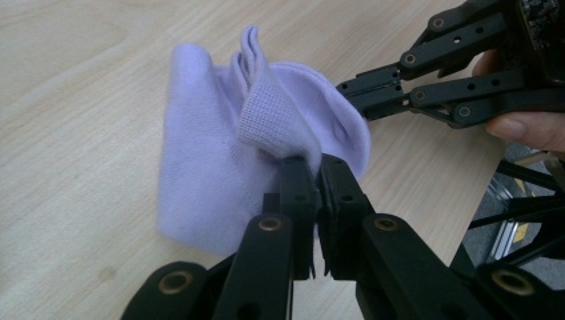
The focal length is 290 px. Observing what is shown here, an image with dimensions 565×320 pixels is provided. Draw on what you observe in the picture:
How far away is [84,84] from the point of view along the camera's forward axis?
0.132 m

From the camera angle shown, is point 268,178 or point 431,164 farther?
point 431,164

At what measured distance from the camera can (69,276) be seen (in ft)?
0.378

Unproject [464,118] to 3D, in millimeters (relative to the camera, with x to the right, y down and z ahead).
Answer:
(91, -21, 144)

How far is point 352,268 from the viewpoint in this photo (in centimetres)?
8.0

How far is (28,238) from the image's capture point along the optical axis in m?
0.113

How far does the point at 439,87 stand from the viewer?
14.6 centimetres

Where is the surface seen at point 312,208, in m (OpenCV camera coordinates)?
(0.008, 0.013, 0.077)

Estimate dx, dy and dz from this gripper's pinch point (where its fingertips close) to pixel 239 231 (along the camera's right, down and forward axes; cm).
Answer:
(-2.8, 2.3, 1.0)

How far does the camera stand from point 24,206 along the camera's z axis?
0.114 m

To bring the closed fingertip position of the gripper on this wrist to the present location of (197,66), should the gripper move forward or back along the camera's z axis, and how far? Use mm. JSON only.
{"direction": "forward", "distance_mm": 20}

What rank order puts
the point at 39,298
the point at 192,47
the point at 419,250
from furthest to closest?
the point at 192,47, the point at 39,298, the point at 419,250

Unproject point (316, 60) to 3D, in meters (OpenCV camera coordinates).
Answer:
(0.022, -0.064, 0.186)

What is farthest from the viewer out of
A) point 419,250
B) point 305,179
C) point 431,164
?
point 431,164

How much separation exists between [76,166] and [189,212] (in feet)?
0.184

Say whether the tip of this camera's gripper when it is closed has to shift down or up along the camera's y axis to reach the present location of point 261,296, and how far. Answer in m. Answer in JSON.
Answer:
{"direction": "down", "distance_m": 0.016}

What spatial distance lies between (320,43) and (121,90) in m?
0.123

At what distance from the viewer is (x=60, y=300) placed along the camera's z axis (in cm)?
11.3

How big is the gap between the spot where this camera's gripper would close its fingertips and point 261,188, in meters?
0.019

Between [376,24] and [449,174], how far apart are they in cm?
12.4

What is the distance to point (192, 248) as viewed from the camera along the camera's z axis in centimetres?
12.1

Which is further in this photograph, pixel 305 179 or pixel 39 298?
pixel 39 298

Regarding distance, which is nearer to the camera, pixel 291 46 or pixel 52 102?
pixel 52 102

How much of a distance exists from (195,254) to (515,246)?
1521 mm

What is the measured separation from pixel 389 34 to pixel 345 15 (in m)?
0.040

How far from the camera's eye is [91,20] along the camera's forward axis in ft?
0.454
